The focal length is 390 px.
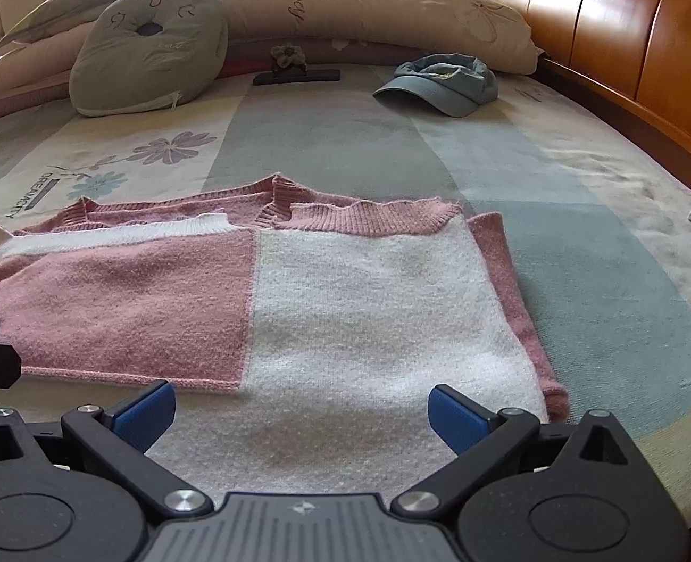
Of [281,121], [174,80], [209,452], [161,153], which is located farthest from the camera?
[174,80]

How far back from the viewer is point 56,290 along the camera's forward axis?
7.91 inches

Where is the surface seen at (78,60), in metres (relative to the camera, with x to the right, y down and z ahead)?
(-0.498, -0.436, 0.548)

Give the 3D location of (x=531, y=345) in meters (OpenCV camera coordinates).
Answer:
(0.103, 0.034, 0.200)

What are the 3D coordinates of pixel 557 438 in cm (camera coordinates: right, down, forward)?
(5.2, 3.6, 8.0)

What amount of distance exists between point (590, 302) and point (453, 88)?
44.4 cm

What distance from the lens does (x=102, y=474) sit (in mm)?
61

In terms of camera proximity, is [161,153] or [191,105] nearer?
[161,153]

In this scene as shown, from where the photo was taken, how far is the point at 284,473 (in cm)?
14.6

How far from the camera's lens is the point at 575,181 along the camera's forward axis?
395 millimetres

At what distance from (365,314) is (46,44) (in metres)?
1.058

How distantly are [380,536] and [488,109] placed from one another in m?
0.661

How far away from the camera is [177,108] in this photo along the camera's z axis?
0.556m

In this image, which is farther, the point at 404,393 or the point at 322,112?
the point at 322,112

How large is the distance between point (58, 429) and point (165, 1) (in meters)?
0.828

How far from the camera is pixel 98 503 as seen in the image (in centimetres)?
4.6

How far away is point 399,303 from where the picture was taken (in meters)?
0.215

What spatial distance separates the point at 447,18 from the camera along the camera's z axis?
2.386 ft

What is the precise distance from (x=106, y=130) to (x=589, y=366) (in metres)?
0.658

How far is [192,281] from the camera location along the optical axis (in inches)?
8.52

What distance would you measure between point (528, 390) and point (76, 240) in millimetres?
314

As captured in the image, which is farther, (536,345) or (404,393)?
(536,345)

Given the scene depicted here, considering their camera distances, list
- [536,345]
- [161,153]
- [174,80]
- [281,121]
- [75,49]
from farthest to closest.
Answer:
[75,49] → [174,80] → [281,121] → [161,153] → [536,345]
